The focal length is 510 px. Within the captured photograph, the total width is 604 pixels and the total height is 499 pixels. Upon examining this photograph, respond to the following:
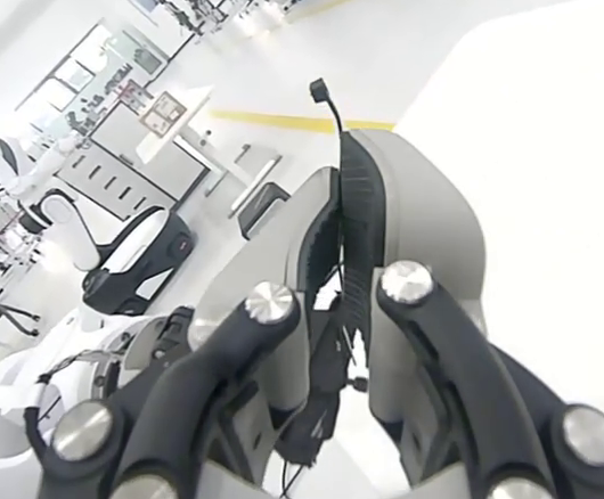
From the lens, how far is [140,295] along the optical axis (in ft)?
9.99

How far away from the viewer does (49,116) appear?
6141 mm

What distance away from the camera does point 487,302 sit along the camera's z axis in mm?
448

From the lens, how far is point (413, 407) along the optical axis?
0.295 ft

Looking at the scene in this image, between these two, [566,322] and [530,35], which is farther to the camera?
[530,35]

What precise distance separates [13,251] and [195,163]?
2443 mm

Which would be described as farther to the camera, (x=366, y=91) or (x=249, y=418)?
(x=366, y=91)

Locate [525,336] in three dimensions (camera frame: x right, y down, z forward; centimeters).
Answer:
(17.7, 6.4, 40.3)

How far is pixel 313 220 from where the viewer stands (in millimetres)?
109

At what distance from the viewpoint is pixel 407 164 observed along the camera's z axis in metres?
0.10

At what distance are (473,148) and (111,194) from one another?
10.984 ft

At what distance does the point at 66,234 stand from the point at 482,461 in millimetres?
3227

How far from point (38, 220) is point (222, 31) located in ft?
13.02

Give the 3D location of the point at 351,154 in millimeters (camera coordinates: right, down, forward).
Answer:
(12, -23, 115)

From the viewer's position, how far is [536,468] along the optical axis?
0.07m

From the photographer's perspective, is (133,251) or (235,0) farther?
(235,0)

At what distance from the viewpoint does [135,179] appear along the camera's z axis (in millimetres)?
3584
